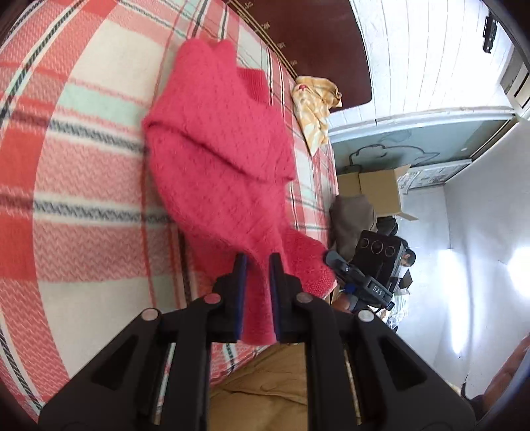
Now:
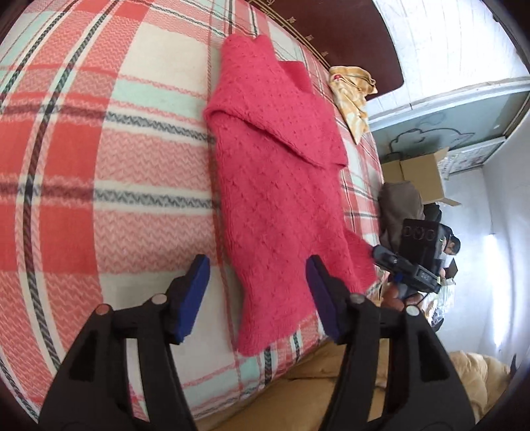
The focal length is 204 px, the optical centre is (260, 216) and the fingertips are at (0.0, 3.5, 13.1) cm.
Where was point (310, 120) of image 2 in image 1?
[258, 132]
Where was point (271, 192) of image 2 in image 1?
[203, 207]
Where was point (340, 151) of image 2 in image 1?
[288, 164]
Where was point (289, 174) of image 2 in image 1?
[226, 188]
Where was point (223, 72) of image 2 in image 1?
[170, 79]
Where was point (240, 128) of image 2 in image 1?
[176, 141]
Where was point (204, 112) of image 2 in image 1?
[143, 122]
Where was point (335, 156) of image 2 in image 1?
[282, 170]
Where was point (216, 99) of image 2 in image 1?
[155, 109]
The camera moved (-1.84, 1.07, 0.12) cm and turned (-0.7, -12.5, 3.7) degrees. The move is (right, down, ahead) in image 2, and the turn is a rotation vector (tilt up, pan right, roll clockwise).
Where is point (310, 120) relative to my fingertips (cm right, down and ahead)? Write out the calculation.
In image 1: (258, 132)
Lens distortion: too large to triangulate
Depth by eye ≈ 19.9 cm
Right of the camera ≈ 5.4 cm
Down from the camera ≈ -10.4 cm
Offset = (right, down, depth) − fingertips = (5.4, -10.4, 19.9) − (0.0, 3.5, 13.1) = (5.4, -13.9, 6.8) cm
Between the fingers? no
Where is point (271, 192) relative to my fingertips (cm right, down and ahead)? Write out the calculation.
In image 1: (203, 207)
Lens distortion: too large to triangulate
Depth by eye ≈ 14.9 cm
Right of the camera = (x − centre x) × depth / focal length = (271 − 260) × 14.9 / 204 = 0.8 cm
Down from the camera = (y − centre y) × depth / focal length = (192 − 216) × 14.9 / 204 = -1.8 cm
Offset = (right, down, depth) − fingertips = (0.8, -1.8, 14.9) − (0.0, 3.5, 13.1) = (0.8, -5.3, 1.8) cm
Between the fingers? no
